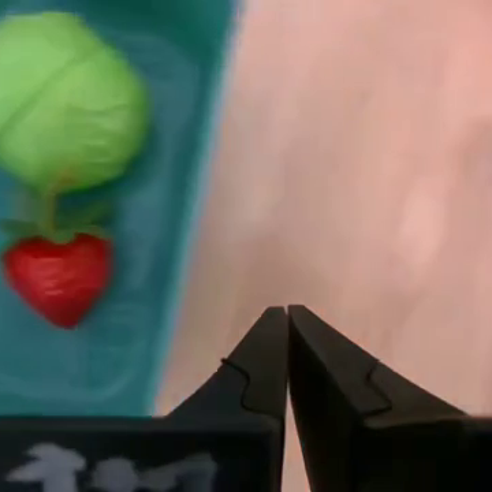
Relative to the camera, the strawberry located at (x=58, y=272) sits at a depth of 14.0 centimetres.
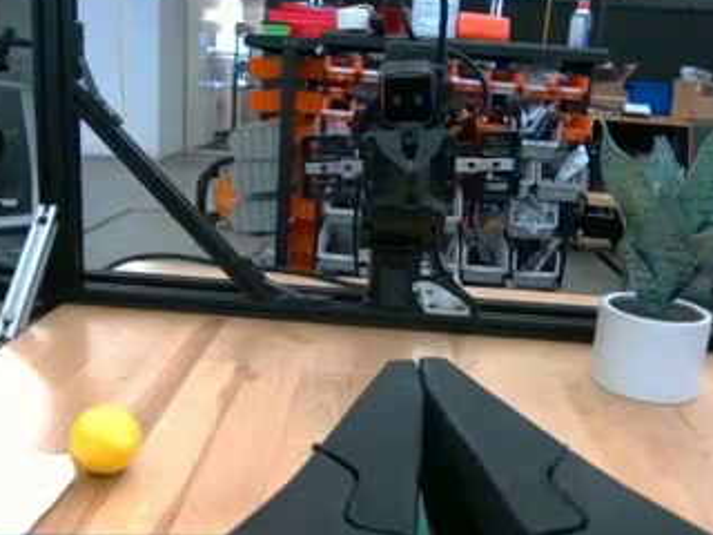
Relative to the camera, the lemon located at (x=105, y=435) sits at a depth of 44.7 centimetres.
